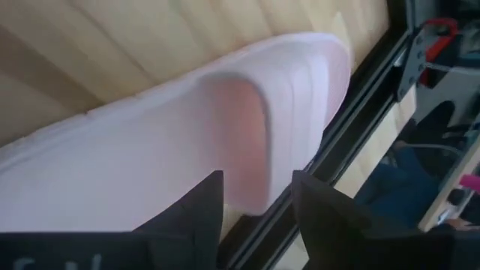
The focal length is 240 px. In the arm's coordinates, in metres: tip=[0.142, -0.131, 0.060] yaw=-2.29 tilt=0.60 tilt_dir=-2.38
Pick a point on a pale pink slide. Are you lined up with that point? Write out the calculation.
Pale pink slide: pixel (188, 142)
Where the gripper would land, going straight down: (192, 128)
Gap right in the image ≈ -0.003 m
Gap up in the image ≈ -0.010 m
Image right, in the arm's axes = (cos(yaw), sin(yaw)) = (cos(-2.29), sin(-2.29)) = (-0.659, -0.752)
Image up, in the arm's axes = (-sin(yaw), cos(yaw)) = (0.752, -0.659)
Move = gap right * image right + gap up * image up = -0.003 * (-0.659, -0.752) + (-0.010) * (0.752, -0.659) = (-0.006, 0.009) m
Target = tip + move = (0.142, -0.131) + (-0.006, 0.009) = (0.136, -0.122) m
Length of the move = sqrt((-0.006)^2 + 0.009^2) = 0.011 m
Lined up (within 0.02 m)? 0.011 < 0.02, so yes
